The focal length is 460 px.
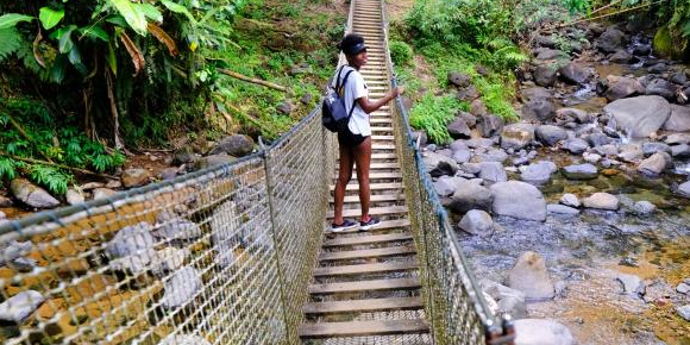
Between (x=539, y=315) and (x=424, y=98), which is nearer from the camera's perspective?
(x=539, y=315)

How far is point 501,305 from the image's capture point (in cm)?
428

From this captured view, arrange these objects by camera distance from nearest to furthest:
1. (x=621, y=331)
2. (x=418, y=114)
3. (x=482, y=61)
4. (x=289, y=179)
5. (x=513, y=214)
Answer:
1. (x=289, y=179)
2. (x=621, y=331)
3. (x=513, y=214)
4. (x=418, y=114)
5. (x=482, y=61)

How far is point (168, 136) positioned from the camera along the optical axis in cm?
676

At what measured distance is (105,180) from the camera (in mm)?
5703

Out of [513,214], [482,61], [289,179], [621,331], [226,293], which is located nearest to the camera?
[226,293]

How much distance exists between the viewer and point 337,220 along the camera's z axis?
156 inches

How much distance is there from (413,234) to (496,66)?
28.7ft

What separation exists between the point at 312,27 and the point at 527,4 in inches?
215

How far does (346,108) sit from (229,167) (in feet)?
5.83

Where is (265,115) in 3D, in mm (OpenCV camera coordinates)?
(-1379, -986, 8076)

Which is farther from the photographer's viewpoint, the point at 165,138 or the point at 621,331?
the point at 165,138

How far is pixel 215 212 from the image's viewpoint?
6.44 feet

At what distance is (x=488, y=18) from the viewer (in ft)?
38.1

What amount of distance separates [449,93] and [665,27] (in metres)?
6.82

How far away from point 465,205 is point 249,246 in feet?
16.2

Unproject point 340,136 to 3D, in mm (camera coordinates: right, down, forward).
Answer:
(-32, -288, 3666)

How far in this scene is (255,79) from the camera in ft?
28.1

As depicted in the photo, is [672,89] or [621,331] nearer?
[621,331]

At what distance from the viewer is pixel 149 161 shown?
20.7ft

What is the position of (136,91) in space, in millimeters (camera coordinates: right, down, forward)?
(-2809, -1097, 6259)

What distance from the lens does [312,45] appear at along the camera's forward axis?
34.4 ft

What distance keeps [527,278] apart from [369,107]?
2734mm
